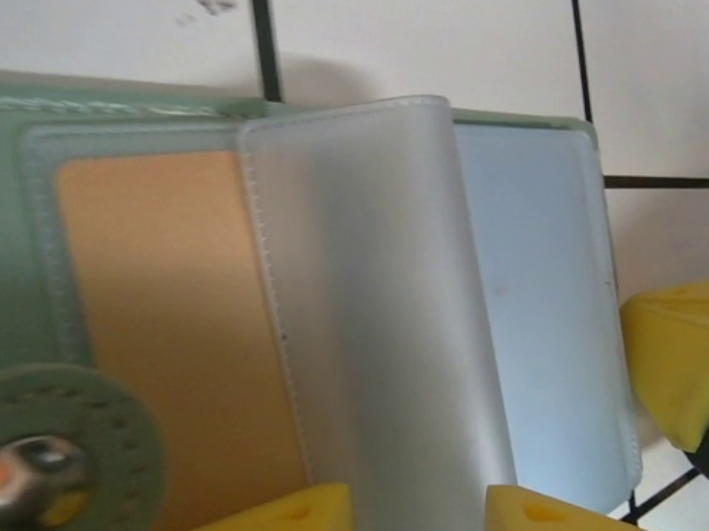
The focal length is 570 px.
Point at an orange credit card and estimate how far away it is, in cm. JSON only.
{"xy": [157, 317], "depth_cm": 8.1}
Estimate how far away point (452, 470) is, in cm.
9.3
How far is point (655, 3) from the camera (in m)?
0.191
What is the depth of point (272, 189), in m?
0.090
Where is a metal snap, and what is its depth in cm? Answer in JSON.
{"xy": [20, 474], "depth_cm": 6.1}
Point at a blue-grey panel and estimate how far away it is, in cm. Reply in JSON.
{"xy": [542, 287], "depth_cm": 12.9}
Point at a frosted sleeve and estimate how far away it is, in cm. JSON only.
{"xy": [372, 317], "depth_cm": 9.0}
